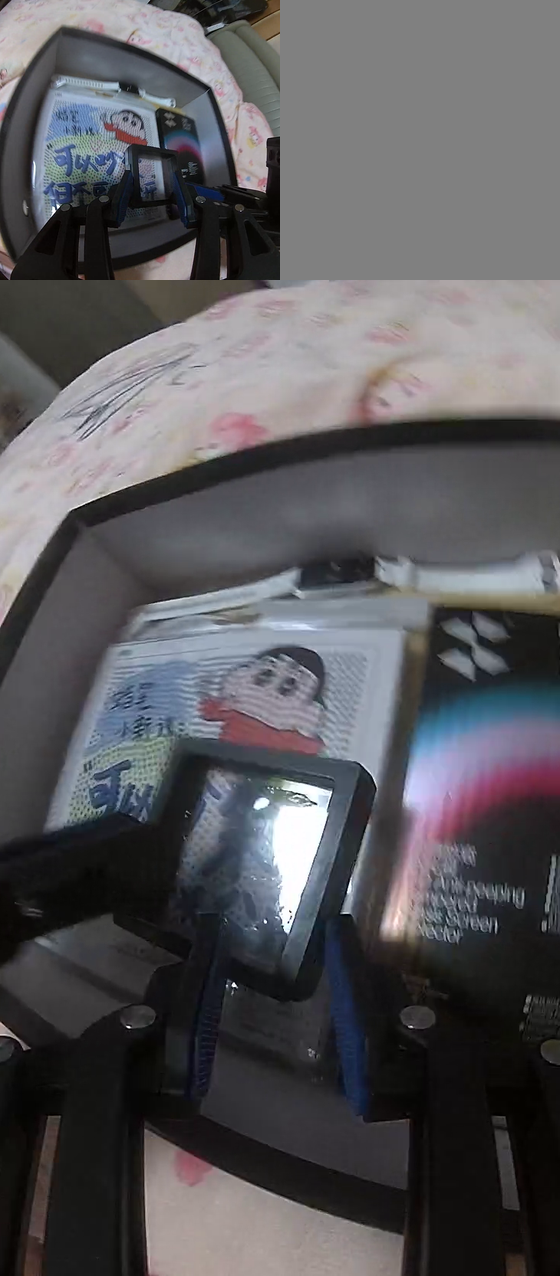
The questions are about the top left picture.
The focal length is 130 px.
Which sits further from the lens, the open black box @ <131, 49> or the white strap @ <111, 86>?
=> the white strap
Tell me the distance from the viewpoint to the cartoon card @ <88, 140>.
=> around 14.4 cm
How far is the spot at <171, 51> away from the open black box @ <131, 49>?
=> around 25.5 cm
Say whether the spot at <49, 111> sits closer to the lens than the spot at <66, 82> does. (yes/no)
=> yes
